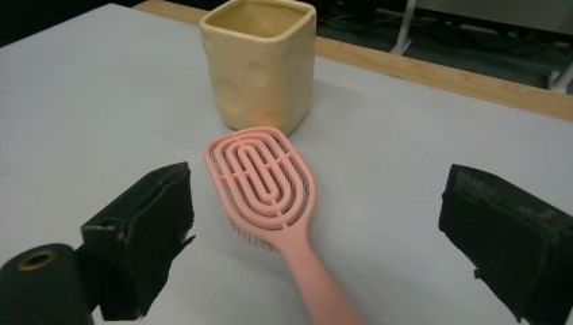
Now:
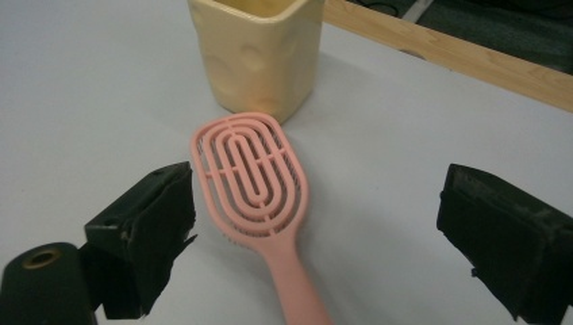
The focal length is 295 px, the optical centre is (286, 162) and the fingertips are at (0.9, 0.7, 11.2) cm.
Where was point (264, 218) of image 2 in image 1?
[276, 214]
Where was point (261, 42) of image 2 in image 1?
[265, 59]
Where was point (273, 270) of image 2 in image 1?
[289, 259]
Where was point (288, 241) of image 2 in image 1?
[301, 233]
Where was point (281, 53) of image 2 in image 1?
[283, 68]
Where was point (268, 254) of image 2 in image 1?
[282, 245]
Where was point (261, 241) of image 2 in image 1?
[275, 234]
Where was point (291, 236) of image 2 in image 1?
[303, 228]
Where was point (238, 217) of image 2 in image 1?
[252, 213]
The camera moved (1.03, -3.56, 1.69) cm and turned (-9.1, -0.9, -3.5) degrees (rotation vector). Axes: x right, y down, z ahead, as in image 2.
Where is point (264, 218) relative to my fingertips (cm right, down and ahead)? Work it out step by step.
Same point in image 1: (276, 214)
Lens distortion: small
With the camera's turn undone = (276, 214) rotated by (9.1, 0.9, 3.5) degrees = (279, 166)
Shift in y = 166 − 218 = -52 px
Pixels from centre = 166 − 162 = 4 px
Depth = (focal length × move down − pixels from centre × move ahead) / shift = (295 × (-3.56) − 4 × 1.69) / (-52) = (-1050.2 − 6.76) / (-52) = -1056.96 / (-52) = 20.3 cm
Right of the camera = (x − centre x) × depth / focal length = (264 − 286) × 20.3 / 295 = -1.5 cm
Down from the camera = (y − centre y) × depth / focal length = (218 − 162) × 20.3 / 295 = 3.9 cm
Offset = (right, down, depth) − fingertips = (-1.5, 3.9, 20.3) − (0.9, 0.7, 11.2) = (-2.4, 3.2, 9.1) cm
Between the fingers? no
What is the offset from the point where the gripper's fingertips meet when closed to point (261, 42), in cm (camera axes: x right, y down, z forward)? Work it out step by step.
Same point in image 1: (265, 59)
Lens distortion: small
With the camera's turn undone = (265, 59) rotated by (9.1, 0.9, 3.5) degrees = (277, 2)
Shift in y = 2 − 42 = -40 px
Pixels from centre = 2 − 162 = -160 px
Depth = (focal length × move down − pixels from centre × move ahead) / shift = (295 × (-3.56) − (-160) × 1.69) / (-40) = (-1050.2 − (-270.4)) / (-40) = -779.8 / (-40) = 19.5 cm
Right of the camera = (x − centre x) × depth / focal length = (261 − 286) × 19.5 / 295 = -1.7 cm
Down from the camera = (y − centre y) × depth / focal length = (42 − 162) × 19.5 / 295 = -7.9 cm
Offset = (right, down, depth) − fingertips = (-1.7, -7.9, 19.5) − (0.9, 0.7, 11.2) = (-2.6, -8.6, 8.3) cm
Between the fingers? no
